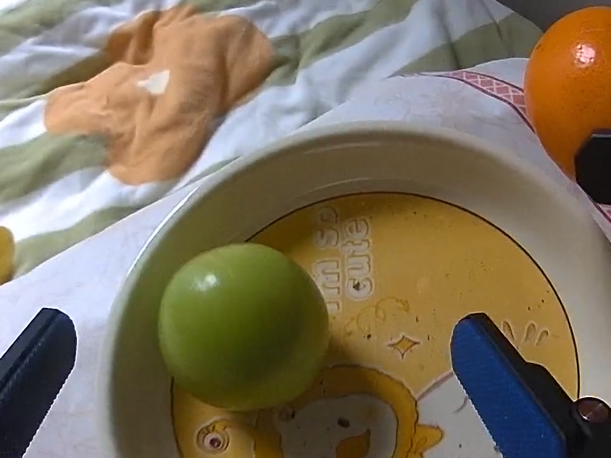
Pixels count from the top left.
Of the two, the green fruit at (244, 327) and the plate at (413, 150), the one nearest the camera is the green fruit.
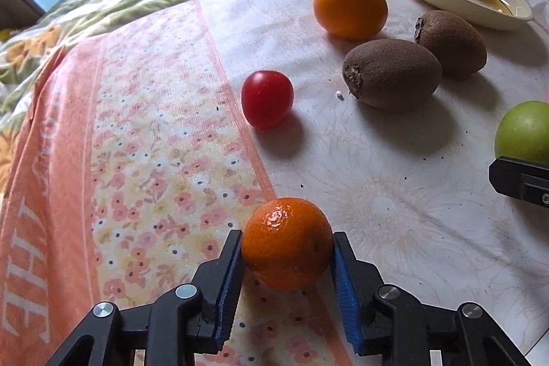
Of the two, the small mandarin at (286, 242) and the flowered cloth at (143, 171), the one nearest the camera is the small mandarin.
